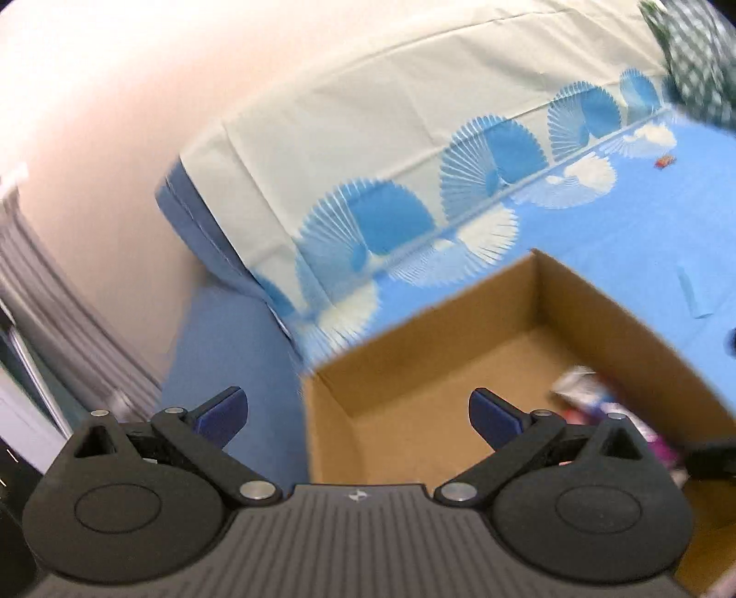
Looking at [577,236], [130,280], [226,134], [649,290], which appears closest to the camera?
[649,290]

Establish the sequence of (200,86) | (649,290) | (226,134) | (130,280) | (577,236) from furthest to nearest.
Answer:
(130,280) > (200,86) > (226,134) > (577,236) > (649,290)

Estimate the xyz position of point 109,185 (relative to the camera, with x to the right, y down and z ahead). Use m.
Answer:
(-0.587, -0.287, 0.604)

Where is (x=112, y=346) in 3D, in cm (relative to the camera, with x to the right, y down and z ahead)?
(-65.1, 10.0, 72.7)

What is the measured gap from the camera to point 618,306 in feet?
0.716

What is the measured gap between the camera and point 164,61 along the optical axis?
0.507 metres

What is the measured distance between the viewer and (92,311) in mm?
708

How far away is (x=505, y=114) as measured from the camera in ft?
1.823

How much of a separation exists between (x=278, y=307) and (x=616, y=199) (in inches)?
25.93

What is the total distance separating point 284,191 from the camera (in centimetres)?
54.8

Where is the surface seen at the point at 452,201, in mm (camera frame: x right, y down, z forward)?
(172, -198, 600)

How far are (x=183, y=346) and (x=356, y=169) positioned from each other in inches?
15.90

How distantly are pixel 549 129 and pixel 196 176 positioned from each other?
70.8 cm

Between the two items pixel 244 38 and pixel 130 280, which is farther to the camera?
pixel 130 280

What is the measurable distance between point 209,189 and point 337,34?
43.9 cm

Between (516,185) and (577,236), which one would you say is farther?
(516,185)

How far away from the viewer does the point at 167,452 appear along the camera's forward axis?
0.255 ft

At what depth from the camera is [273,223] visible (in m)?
0.560

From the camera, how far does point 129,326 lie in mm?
780

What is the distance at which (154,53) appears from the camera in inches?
19.23

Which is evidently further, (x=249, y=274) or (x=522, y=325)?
(x=249, y=274)

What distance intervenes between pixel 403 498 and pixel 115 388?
0.771 m

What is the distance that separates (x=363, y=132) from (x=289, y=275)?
283 millimetres
